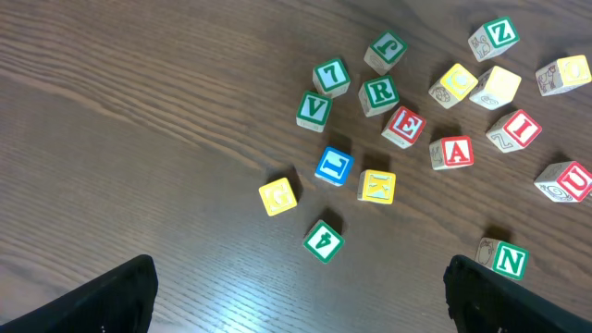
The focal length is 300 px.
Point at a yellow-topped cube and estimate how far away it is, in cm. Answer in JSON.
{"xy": [494, 92], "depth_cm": 30.3}
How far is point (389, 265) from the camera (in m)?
0.314
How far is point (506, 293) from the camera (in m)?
0.069
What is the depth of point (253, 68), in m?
0.342
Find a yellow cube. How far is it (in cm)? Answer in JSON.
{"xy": [278, 198], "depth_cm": 29.4}
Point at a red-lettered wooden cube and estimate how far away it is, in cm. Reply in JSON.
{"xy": [403, 129], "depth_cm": 30.0}
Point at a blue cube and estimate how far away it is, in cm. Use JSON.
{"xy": [336, 163], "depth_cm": 29.7}
